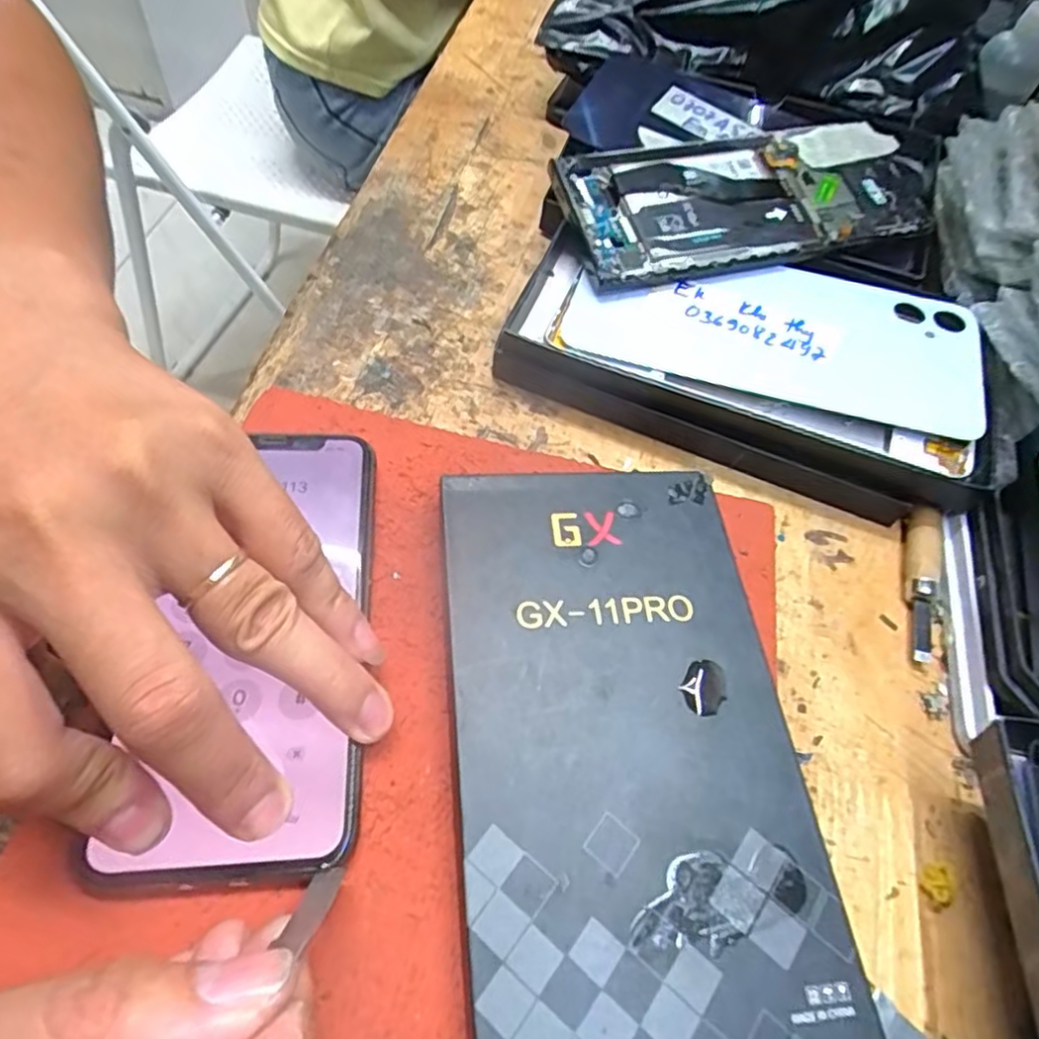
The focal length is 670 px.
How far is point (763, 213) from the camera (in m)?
0.297
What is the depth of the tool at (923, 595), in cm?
24.4
